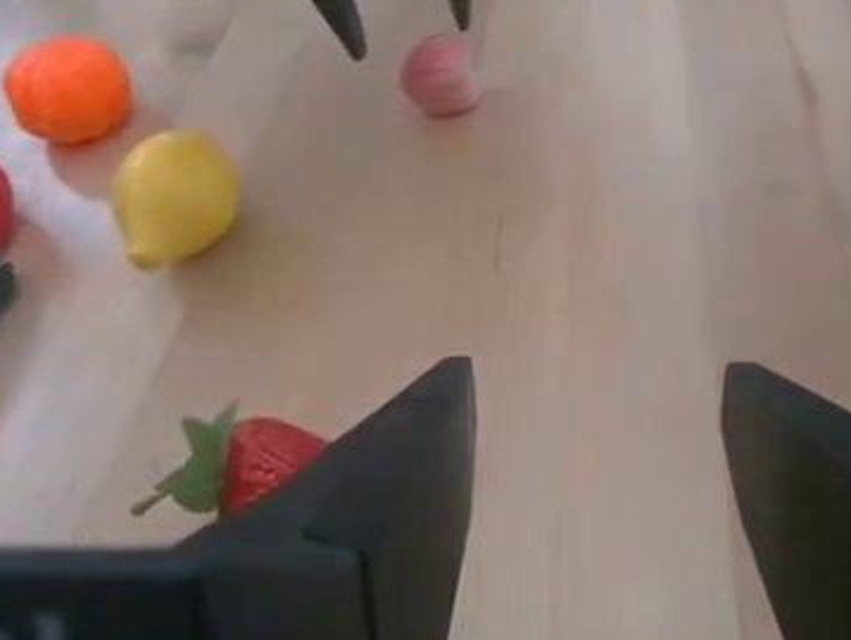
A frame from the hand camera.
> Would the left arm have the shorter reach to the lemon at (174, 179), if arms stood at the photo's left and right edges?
yes
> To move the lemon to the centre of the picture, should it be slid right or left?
right
